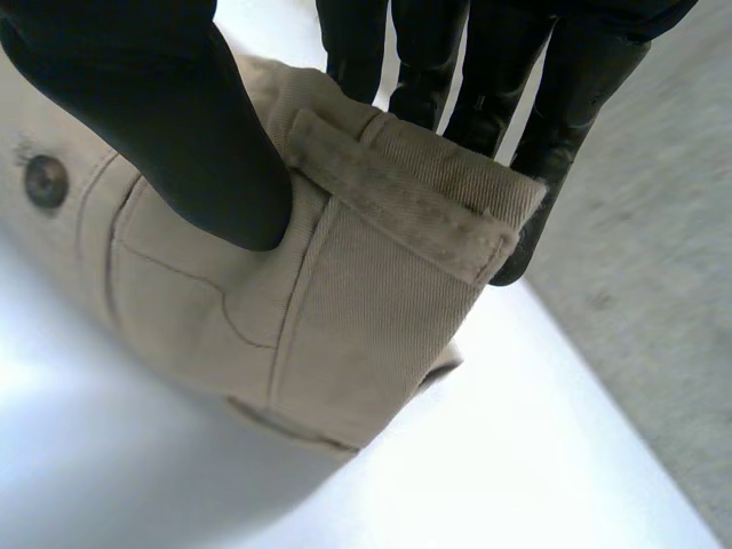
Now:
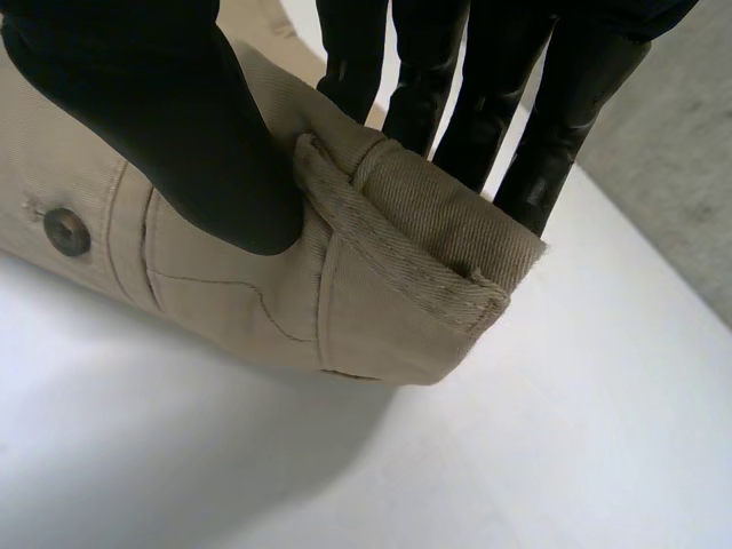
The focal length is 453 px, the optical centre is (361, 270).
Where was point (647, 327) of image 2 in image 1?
[547, 412]
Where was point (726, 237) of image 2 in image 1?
[622, 326]
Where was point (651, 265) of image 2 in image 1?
[556, 347]
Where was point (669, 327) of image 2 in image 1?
[568, 412]
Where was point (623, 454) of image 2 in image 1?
out of view
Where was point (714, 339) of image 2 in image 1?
[608, 423]
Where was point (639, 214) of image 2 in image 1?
[549, 296]
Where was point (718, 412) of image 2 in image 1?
[606, 501]
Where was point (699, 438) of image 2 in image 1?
[586, 531]
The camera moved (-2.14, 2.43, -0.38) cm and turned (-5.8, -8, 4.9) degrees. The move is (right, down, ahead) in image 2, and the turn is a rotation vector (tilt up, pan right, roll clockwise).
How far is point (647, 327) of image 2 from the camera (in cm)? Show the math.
In image 1: (547, 412)
Lens distortion: small
With the camera's turn undone = (547, 412) rotated by (5.8, 8, -4.9) degrees = (630, 352)
Shift in y = 352 - 327 = 25 px
Pixels from centre = 352 - 270 = 82 px
Depth = (focal length * move down - pixels from centre * move ahead) / shift = (453 * 2.43 - 82 * (-0.38)) / 25 = (1100.79 - (-31.16)) / 25 = 1131.95 / 25 = 45.3 cm
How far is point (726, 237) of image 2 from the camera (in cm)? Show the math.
In image 1: (622, 326)
Lens distortion: small
With the camera's turn undone = (622, 326) rotated by (5.8, 8, -4.9) degrees = (715, 256)
Shift in y = 256 - 237 = 19 px
Pixels from centre = 256 - 270 = -14 px
Depth = (focal length * move down - pixels from centre * move ahead) / shift = (453 * 2.43 - (-14) * (-0.38)) / 19 = (1100.79 - 5.32) / 19 = 1095.47 / 19 = 57.7 cm
